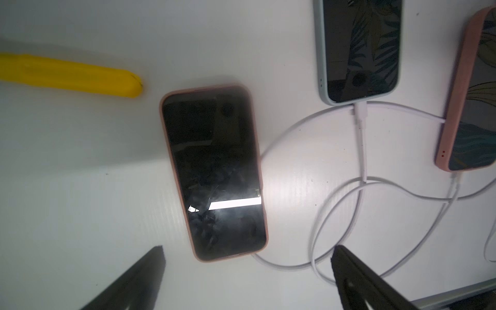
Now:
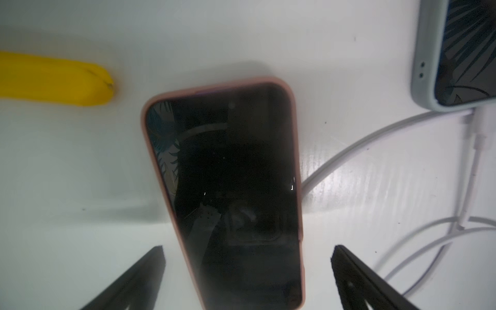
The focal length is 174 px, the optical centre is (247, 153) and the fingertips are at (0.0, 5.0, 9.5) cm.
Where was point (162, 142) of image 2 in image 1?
[173, 128]
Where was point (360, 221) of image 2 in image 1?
[303, 180]
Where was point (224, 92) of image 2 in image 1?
[211, 91]
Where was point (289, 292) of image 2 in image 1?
[256, 232]
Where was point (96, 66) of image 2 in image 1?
[134, 73]
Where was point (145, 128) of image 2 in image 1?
[162, 112]
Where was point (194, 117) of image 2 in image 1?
[193, 110]
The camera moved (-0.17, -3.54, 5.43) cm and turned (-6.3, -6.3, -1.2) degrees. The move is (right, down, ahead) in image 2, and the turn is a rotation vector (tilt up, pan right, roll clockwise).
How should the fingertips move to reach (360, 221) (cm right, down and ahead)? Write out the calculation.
In image 1: (303, 180)
Lens distortion: small
Corrected for the turn = (303, 180) rotated by (6.3, 6.3, 1.2) degrees = (324, 163)
Shift in y = 163 - 221 = -58 px
Pixels from centre = 163 - 153 = 10 px
Depth = (focal length × move down - pixels from centre × move ahead) / shift = (174 × (-3.54) - 10 × 5.43) / (-58) = (-615.96 - 54.3) / (-58) = -670.26 / (-58) = 11.6 cm
Right of the camera ≈ 7.6 cm
Down from the camera ≈ 4.2 cm
Offset = (right, down, depth) - fingertips = (7.6, 4.2, 11.6) - (0.0, 5.0, 9.5) = (7.6, -0.8, 2.1) cm
Is that point where the fingertips would close? no
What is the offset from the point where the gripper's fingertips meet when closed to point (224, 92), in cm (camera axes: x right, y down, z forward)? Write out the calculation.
In image 1: (211, 91)
Lens distortion: small, but non-square pixels can throw off triangulation
Depth ≈ 8.0 cm
Right of the camera = (x - centre x) × depth / focal length = (224 - 247) × 8.0 / 174 = -1.1 cm
Down from the camera = (y - centre y) × depth / focal length = (92 - 153) × 8.0 / 174 = -2.8 cm
Offset = (right, down, depth) - fingertips = (-1.1, -2.8, 8.0) - (0.0, 5.0, 9.5) = (-1.1, -7.8, -1.5) cm
Is that point where the fingertips would close? no
